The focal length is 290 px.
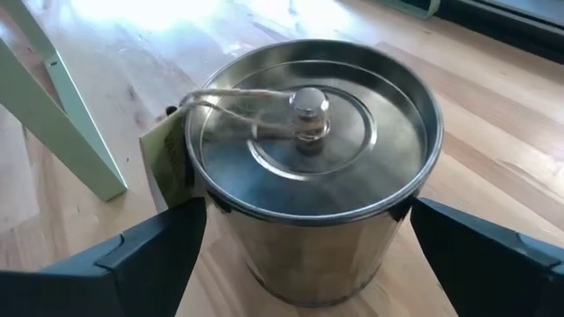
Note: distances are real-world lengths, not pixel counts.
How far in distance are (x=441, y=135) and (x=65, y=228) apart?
0.20m

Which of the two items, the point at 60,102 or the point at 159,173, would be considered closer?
the point at 159,173

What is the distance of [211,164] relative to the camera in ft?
0.29

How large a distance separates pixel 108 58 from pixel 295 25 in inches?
7.50

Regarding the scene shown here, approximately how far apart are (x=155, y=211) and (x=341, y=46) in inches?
5.55

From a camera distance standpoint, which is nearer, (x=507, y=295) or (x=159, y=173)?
(x=507, y=295)

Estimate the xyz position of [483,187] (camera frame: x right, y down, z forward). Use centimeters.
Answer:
(11.4, 1.7, 16.5)

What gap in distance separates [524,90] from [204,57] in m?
0.27

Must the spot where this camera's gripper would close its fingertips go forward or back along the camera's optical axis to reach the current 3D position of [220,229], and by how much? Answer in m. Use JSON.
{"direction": "forward", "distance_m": 0.053}

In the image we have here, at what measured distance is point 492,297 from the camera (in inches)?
2.81

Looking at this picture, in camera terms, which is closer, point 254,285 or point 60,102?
point 254,285

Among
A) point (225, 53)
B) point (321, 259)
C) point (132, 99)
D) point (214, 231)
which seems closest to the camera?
point (321, 259)

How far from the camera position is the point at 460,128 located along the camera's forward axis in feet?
0.63

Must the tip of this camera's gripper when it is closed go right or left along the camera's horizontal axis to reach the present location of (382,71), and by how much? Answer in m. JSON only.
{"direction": "right", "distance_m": 0.024}

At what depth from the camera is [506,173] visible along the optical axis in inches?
6.69

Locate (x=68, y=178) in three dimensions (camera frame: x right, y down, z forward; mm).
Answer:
(-150, 14, 193)

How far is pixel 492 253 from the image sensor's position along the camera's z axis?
0.232ft

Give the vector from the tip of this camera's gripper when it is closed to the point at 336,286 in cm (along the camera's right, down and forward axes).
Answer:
(0.9, 3.3, 0.4)

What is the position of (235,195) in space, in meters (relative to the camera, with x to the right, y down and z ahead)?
(-0.015, 0.011, 0.080)

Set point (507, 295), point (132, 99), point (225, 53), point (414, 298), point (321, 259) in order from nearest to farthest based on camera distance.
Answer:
point (507, 295), point (321, 259), point (414, 298), point (132, 99), point (225, 53)

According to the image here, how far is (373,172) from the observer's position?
8.4cm

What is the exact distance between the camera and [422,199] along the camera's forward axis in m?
0.10

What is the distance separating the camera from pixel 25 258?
0.526ft

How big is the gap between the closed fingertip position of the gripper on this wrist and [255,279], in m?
0.06

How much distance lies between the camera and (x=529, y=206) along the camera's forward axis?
0.512 ft

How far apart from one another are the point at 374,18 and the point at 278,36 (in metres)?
0.10

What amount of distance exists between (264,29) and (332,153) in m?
0.24
